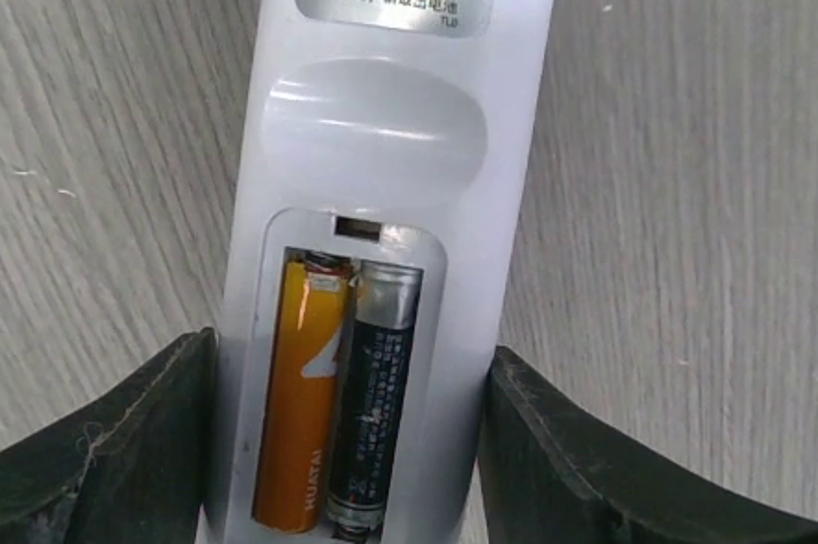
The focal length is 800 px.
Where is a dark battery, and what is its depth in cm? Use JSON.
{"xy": [385, 284], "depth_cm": 11.7}
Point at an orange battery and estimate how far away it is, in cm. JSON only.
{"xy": [313, 296], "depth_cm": 11.7}
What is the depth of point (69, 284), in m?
0.186
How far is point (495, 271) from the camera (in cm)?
12.0
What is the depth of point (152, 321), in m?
0.194
